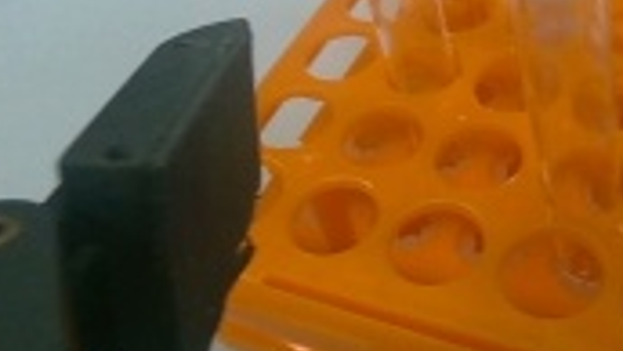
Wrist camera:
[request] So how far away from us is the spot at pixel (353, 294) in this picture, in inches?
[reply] 5.7
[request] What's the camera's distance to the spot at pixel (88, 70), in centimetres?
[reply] 30.6
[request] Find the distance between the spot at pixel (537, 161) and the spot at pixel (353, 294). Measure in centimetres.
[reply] 4.4
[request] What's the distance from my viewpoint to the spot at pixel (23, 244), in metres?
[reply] 0.072
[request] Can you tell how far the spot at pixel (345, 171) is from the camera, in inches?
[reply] 6.5
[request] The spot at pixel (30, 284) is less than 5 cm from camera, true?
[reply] No.
